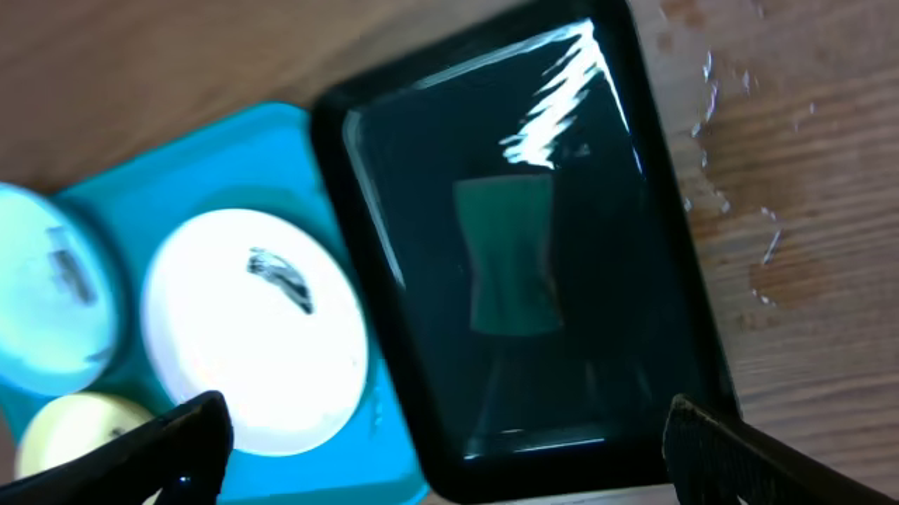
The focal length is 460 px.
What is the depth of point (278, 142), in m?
0.316
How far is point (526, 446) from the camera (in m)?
0.306
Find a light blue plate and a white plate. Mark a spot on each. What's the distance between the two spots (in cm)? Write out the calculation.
Light blue plate: pixel (242, 166), depth ≈ 32.7 cm
White plate: pixel (235, 341), depth ≈ 35.2 cm
Gap in the image plane ≈ 13.3 cm
Depth gap = 35.2 - 32.7 = 2.5 cm
Straight-line distance = sqrt(gap in the image plane^2 + depth gap^2) = sqrt(13.3^2 + 2.5^2) = 13.5 cm
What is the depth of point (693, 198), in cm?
25.7
